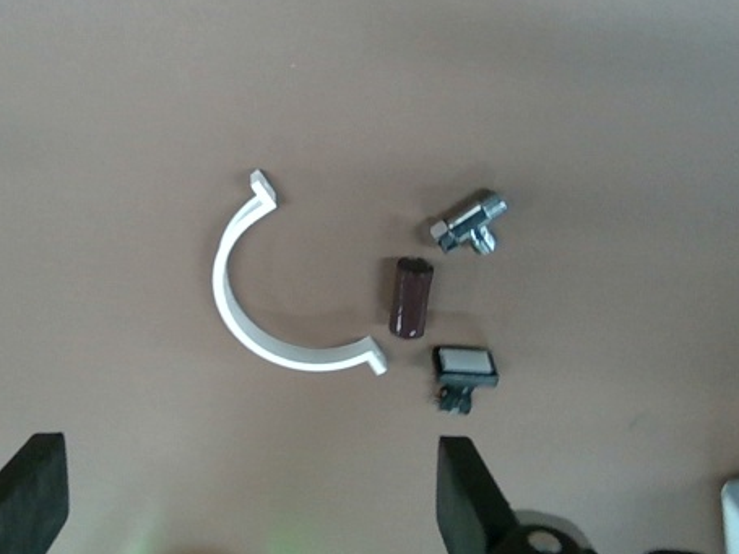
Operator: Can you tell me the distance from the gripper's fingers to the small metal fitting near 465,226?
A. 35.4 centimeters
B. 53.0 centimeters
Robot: A
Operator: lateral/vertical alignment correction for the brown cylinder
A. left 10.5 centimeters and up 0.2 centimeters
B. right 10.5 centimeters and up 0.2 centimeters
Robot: B
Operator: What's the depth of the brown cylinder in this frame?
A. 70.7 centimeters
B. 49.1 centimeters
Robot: B
